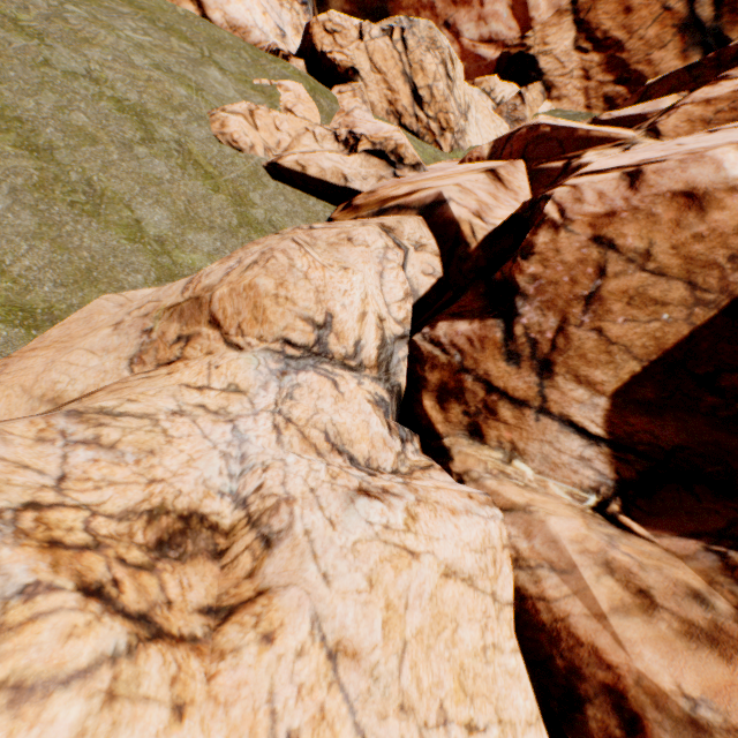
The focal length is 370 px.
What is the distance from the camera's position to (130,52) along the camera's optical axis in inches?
484

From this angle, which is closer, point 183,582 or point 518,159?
point 183,582

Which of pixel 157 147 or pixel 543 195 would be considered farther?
pixel 157 147

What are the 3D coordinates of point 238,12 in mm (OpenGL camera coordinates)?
(-6839, 18649, -19281)

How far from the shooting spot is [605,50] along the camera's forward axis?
24.2 m

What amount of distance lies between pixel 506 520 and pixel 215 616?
12.3 feet

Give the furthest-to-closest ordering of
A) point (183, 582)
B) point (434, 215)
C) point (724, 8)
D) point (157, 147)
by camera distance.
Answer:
point (724, 8) → point (157, 147) → point (434, 215) → point (183, 582)

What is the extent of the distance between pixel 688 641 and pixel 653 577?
1.95 ft

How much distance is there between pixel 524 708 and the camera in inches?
152

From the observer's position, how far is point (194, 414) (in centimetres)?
474

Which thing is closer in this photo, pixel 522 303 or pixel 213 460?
pixel 213 460

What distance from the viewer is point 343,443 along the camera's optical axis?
548 cm

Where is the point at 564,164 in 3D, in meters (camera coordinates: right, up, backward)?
(5.70, 5.97, -10.76)

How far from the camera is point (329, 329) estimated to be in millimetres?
6434

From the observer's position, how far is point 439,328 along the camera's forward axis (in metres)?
7.07

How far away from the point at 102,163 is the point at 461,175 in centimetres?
991

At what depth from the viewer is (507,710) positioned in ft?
12.2

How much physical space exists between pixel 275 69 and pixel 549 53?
20.7 metres

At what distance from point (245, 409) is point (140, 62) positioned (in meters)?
14.0

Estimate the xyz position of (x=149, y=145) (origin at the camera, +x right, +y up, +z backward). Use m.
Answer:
(-6.25, 6.34, -10.49)

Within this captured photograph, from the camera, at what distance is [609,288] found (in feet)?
19.3

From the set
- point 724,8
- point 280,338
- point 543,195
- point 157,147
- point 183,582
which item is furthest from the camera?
point 724,8

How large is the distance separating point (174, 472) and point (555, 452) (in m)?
5.32
